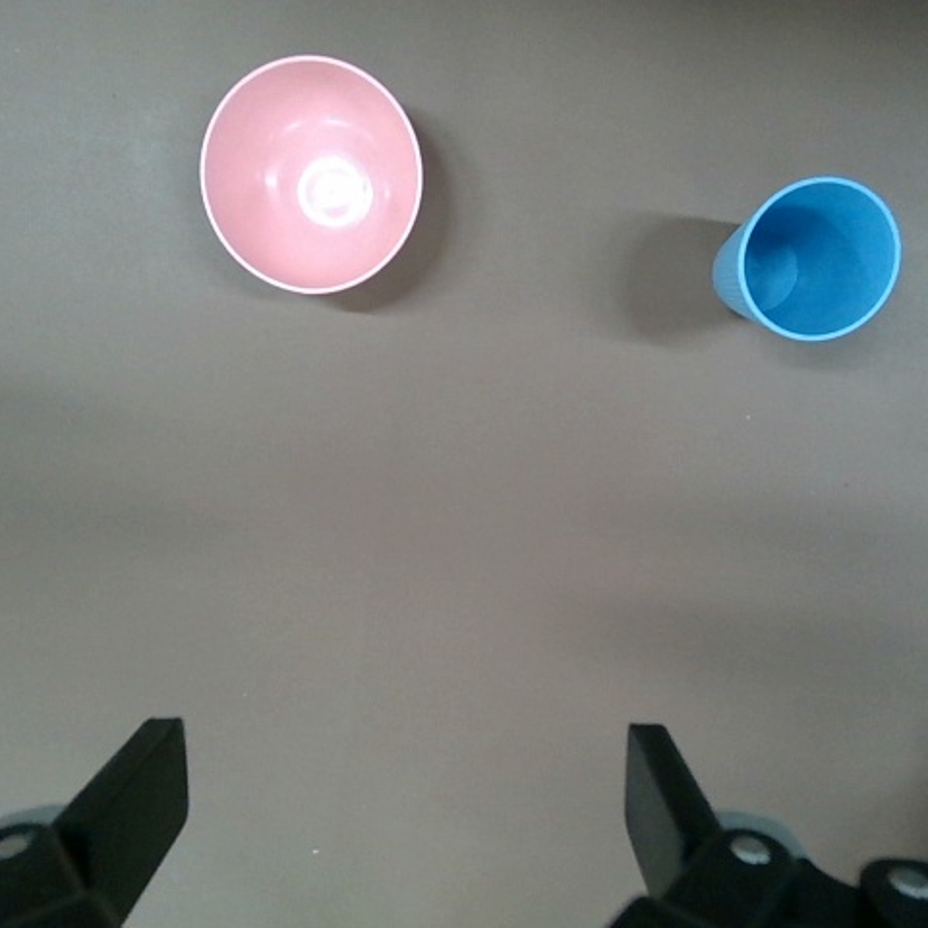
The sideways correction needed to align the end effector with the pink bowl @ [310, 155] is 3 in left.
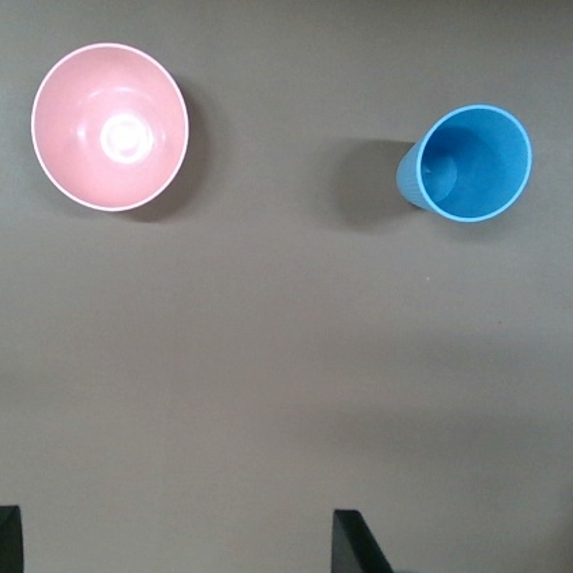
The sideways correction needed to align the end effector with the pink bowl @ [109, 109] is 3 in left.
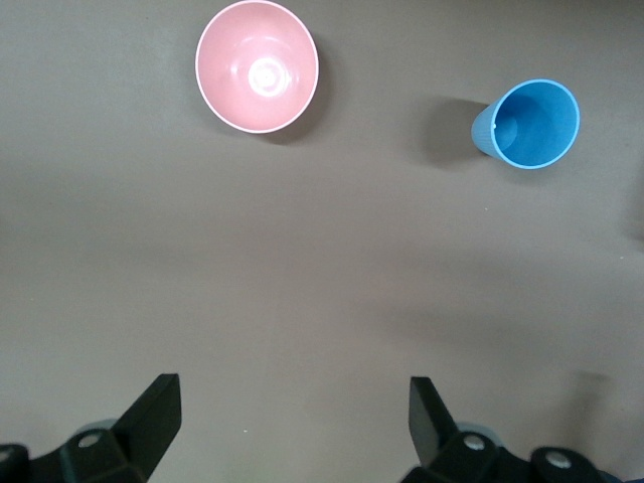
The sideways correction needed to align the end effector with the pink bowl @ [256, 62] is 3 in left.
